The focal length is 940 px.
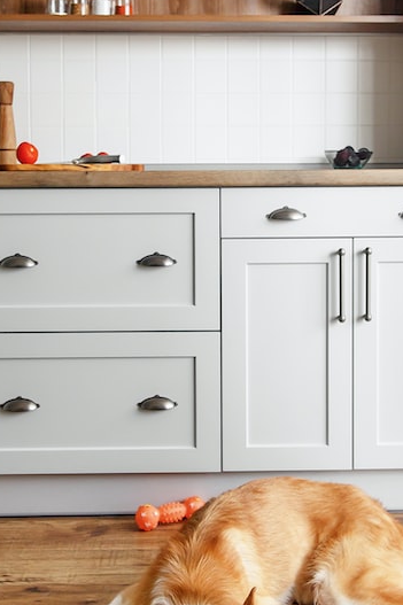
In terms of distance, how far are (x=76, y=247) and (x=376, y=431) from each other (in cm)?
104

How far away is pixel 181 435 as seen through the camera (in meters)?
2.80

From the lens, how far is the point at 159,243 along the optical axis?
2.75 metres

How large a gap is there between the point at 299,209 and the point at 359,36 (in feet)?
3.22

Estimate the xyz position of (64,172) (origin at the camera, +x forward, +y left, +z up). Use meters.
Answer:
(2.70, 0.40, 0.38)

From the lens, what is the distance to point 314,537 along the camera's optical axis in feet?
6.88

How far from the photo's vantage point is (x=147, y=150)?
11.1ft

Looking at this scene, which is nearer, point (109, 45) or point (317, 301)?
point (317, 301)

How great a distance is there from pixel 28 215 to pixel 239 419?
2.84 feet

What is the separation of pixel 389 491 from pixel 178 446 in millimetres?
655

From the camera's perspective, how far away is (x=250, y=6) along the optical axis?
131 inches

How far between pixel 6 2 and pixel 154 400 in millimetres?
1558

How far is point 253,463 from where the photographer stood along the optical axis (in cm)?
280

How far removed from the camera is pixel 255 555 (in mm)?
1974

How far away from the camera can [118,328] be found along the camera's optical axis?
9.06 ft

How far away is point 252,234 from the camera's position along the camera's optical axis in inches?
108

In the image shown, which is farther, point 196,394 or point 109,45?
point 109,45

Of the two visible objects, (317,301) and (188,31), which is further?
(188,31)

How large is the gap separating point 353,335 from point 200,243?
53 centimetres

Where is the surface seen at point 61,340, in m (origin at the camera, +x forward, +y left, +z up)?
(2.76, 0.41, -0.11)

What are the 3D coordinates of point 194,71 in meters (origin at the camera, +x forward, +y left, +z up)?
(3.36, 0.03, 0.84)
